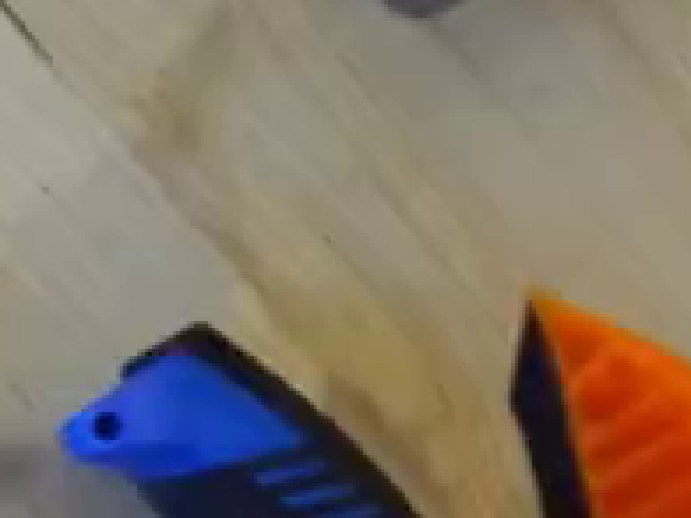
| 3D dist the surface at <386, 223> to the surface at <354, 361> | 1.5 inches |
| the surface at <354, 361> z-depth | 13.2 inches |
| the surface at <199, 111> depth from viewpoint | 13.0 inches |
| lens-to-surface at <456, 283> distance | 13.8 inches |
